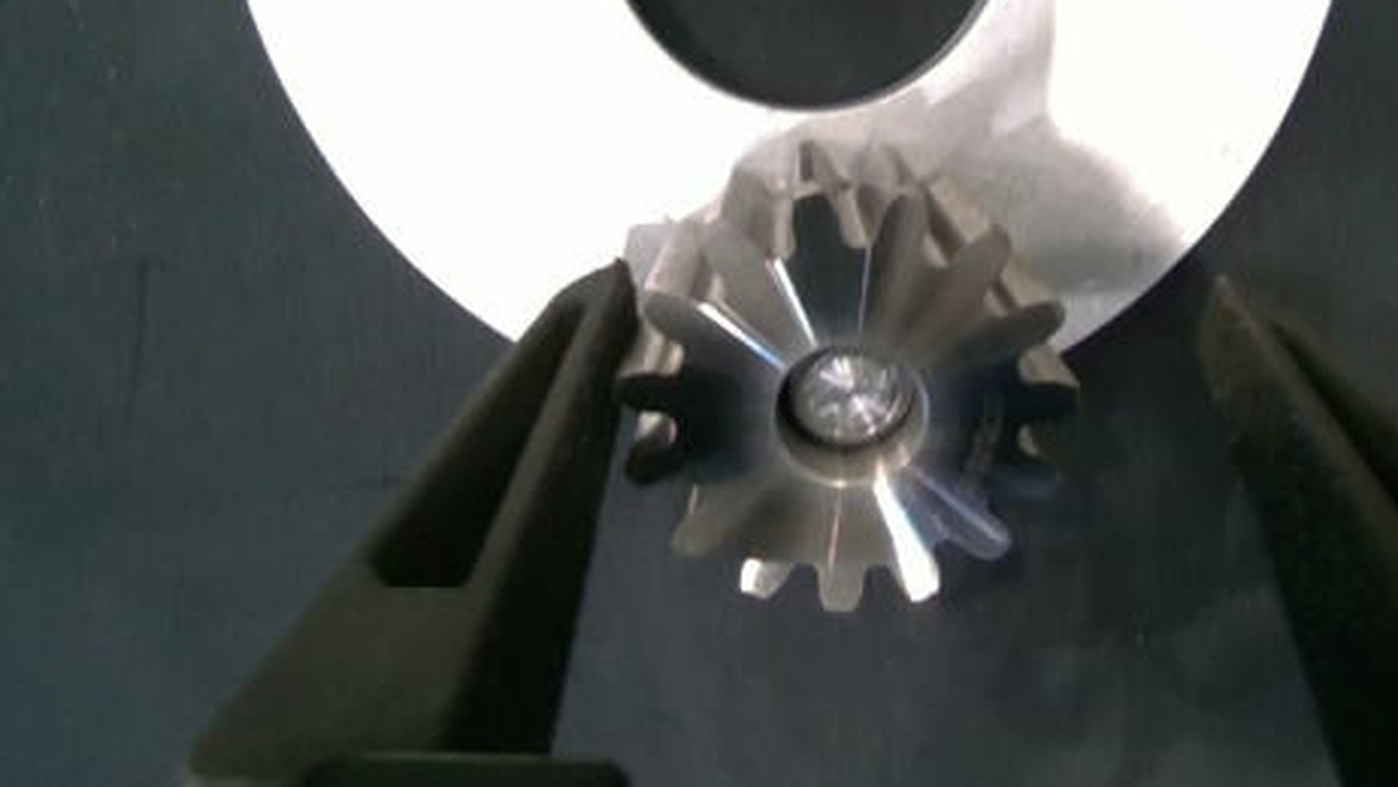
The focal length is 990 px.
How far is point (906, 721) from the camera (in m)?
0.172
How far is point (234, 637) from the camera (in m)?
0.155
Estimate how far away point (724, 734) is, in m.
0.169
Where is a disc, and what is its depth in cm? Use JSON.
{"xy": [518, 131], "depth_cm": 12.8}
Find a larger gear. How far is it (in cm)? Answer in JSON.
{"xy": [842, 379], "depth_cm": 10.7}
